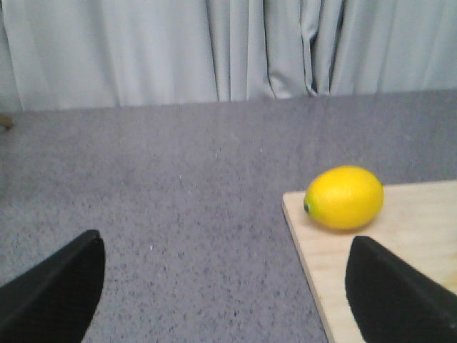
Suppose the bamboo cutting board @ (415, 225) gets bumped leftward in the photo. Does that move it toward the centre? yes
Imagine arms parked at each side of the frame. Which arm, right or left, would need to stretch less to reach the bamboo cutting board @ (415, 225)? right
